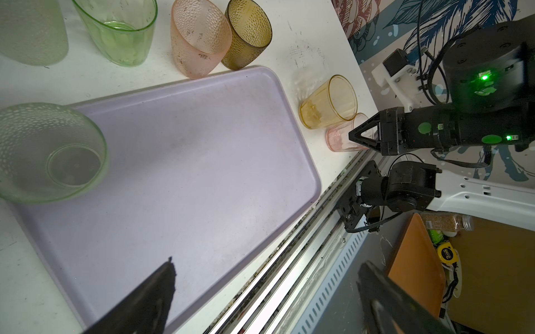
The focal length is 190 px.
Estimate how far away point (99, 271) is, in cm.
20.7
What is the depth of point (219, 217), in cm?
28.5
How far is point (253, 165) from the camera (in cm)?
32.8
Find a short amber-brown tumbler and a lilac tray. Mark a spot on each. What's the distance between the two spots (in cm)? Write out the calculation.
Short amber-brown tumbler: pixel (246, 15), depth ~ 29.6 cm
Lilac tray: pixel (212, 179), depth ~ 28.7 cm
Difference in the image plane ~ 24.4 cm
Depth difference = 29.6 - 28.7 = 0.9 cm
Distance = sqrt(difference in the image plane**2 + depth difference**2) = sqrt(24.4**2 + 0.9**2) = 24.4 cm
